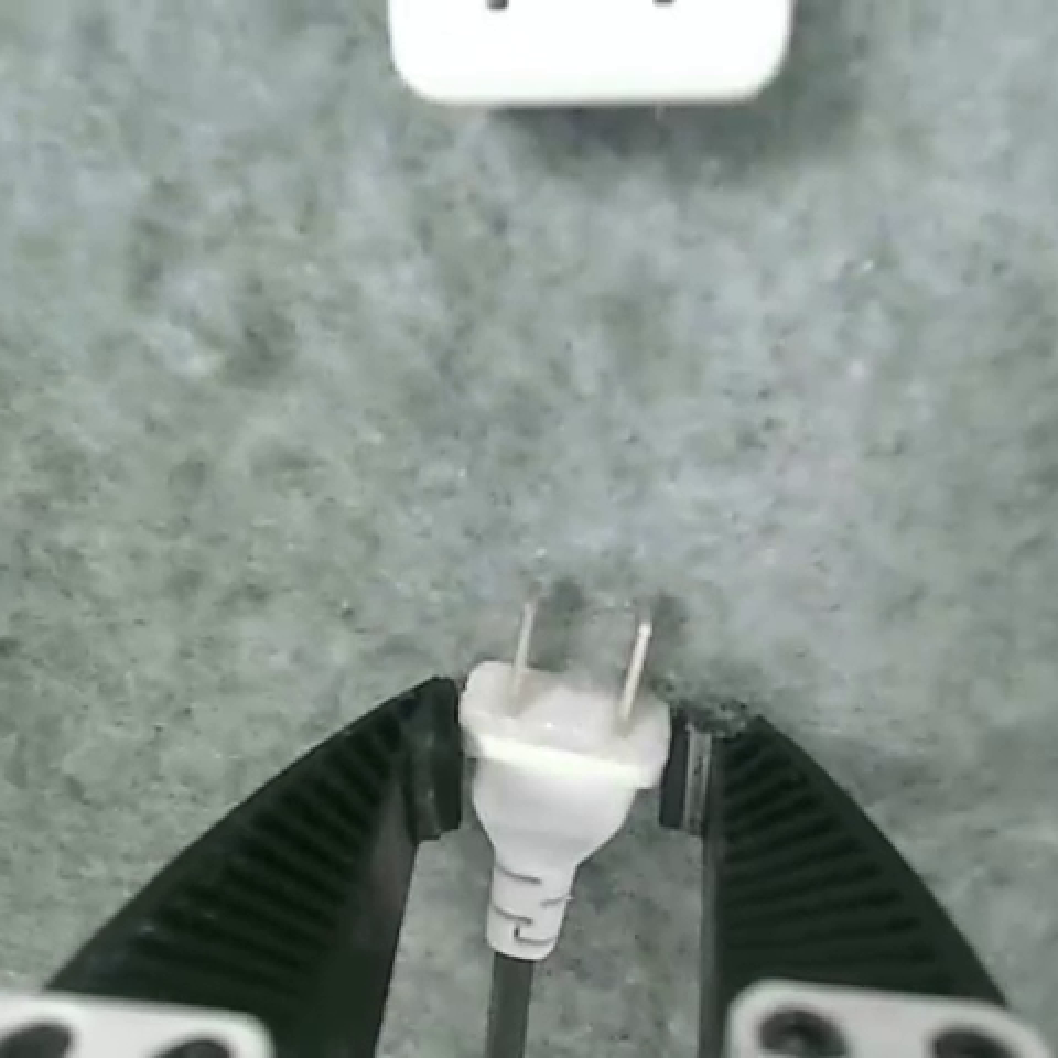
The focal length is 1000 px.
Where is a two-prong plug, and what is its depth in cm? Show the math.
Location: (556, 772)
Opposite edges: (472, 793), (665, 769)
Size in the image = √((665 - 472)² + (793 - 769)²) = 194 px
Actual size ≈ 2.4 cm
Distance from the camera = focal length · actual size / size in the image = 1000 · 2.4 / 194 = 12.4 cm
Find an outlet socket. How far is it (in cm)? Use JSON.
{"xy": [589, 49], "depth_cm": 8.4}
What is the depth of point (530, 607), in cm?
12.9
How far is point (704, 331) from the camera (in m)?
0.112
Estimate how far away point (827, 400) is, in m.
0.114
